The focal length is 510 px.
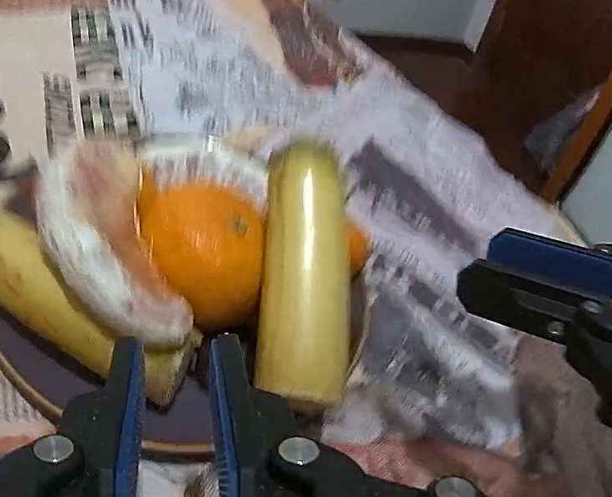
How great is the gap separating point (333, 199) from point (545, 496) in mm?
182

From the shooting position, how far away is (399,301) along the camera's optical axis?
11.03 inches

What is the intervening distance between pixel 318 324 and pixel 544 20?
2209 mm

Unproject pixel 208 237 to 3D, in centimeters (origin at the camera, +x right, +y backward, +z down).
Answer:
(-3.9, -20.3, -0.5)

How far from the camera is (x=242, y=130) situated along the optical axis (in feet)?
1.145

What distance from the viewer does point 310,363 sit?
0.184 meters

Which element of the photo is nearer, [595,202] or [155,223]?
[155,223]

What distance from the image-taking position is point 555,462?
0.235 m

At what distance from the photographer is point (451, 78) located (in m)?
2.095

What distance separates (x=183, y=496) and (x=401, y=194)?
0.253 meters

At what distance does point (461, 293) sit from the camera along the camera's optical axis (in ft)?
0.551

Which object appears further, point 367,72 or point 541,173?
point 541,173

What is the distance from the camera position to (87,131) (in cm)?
32.7

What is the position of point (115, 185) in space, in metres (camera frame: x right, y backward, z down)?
(-0.079, -0.203, -0.026)

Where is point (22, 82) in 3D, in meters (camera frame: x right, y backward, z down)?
(-0.219, -0.344, -0.133)

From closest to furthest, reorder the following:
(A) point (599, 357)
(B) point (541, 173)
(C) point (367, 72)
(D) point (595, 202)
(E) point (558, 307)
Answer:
(A) point (599, 357)
(E) point (558, 307)
(C) point (367, 72)
(D) point (595, 202)
(B) point (541, 173)

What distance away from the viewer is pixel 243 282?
20.6cm

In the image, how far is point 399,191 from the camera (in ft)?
1.185

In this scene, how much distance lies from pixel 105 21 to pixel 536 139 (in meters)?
1.715

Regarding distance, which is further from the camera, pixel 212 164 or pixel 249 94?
pixel 249 94

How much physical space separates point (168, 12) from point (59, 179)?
382 millimetres

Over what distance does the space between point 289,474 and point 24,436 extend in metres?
0.145

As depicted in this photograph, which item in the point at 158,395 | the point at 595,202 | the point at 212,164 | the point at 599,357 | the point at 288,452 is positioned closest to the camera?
the point at 288,452
